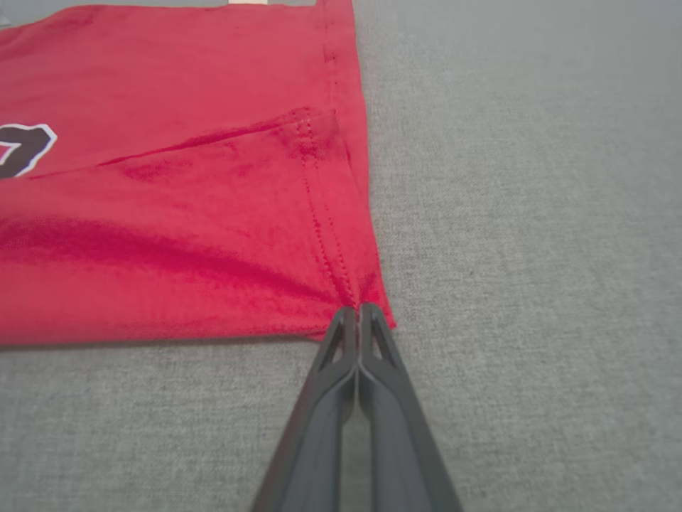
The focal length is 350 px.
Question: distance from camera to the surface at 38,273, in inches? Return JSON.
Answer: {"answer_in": 4.6}

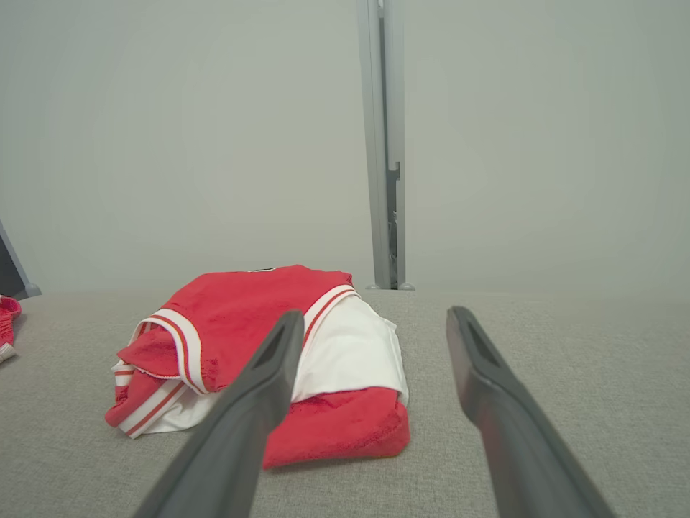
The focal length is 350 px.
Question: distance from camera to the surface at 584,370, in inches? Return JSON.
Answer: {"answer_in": 11.1}

